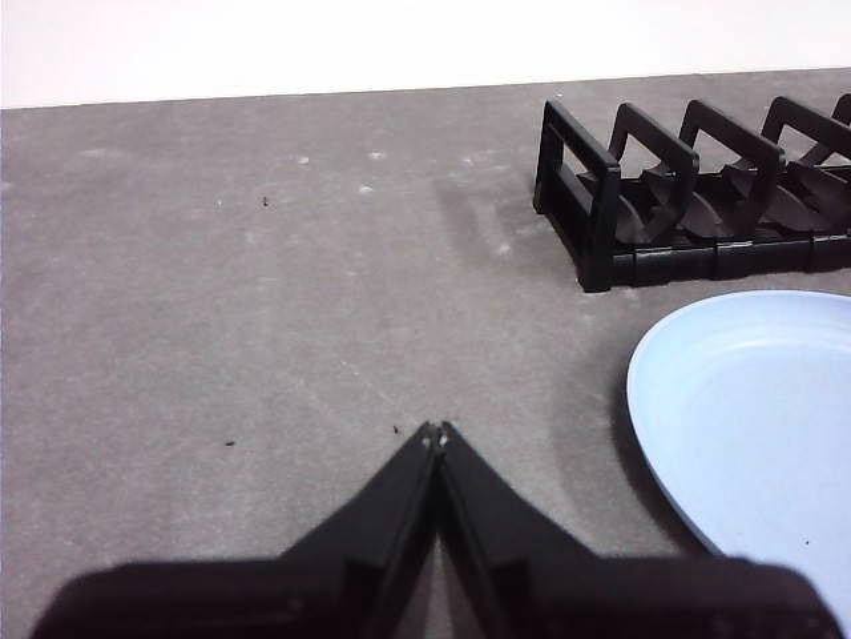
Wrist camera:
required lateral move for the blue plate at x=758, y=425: right
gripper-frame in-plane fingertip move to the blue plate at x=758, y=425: right 14.2 centimetres, down 6.5 centimetres
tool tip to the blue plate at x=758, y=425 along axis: 12.0 centimetres
